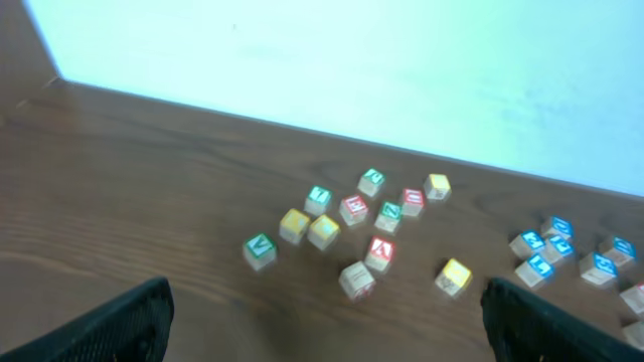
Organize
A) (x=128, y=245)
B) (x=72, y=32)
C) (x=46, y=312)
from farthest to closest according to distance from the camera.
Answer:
1. (x=72, y=32)
2. (x=128, y=245)
3. (x=46, y=312)

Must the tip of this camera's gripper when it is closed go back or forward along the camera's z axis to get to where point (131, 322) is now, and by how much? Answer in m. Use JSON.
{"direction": "back", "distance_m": 0.019}

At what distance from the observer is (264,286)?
16.05 inches

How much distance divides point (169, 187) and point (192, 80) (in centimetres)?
21.7

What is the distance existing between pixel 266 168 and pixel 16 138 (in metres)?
0.390

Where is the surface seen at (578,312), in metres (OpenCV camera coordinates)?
(0.352, 0.182, 0.449)

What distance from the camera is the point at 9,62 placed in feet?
1.728

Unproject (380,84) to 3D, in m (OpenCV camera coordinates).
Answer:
(0.094, -0.162, 0.548)

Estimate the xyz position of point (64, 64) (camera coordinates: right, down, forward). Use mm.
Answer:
(-483, -216, 600)

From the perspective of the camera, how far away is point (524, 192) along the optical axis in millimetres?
600

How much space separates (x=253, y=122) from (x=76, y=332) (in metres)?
0.579

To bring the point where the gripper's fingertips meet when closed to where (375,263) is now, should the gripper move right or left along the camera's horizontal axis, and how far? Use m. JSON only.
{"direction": "right", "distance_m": 0.069}

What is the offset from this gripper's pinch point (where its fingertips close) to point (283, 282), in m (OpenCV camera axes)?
(-0.052, 0.095, 0.320)

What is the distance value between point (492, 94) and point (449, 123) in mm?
83

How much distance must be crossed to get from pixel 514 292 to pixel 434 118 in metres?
0.537

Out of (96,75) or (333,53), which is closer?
(333,53)

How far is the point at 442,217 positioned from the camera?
20.79 inches

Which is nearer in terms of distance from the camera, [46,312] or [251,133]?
[46,312]

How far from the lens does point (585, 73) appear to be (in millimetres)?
491

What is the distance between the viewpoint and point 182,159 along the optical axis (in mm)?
528

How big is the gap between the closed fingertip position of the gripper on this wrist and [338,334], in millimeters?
323

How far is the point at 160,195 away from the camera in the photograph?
18.71 inches

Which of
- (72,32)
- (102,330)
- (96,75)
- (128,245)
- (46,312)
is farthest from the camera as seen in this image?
(96,75)

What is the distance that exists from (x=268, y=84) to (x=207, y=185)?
0.207 meters

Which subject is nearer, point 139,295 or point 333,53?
point 139,295

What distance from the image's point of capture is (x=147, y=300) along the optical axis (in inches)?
3.27

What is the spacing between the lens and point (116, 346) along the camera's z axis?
0.237 ft
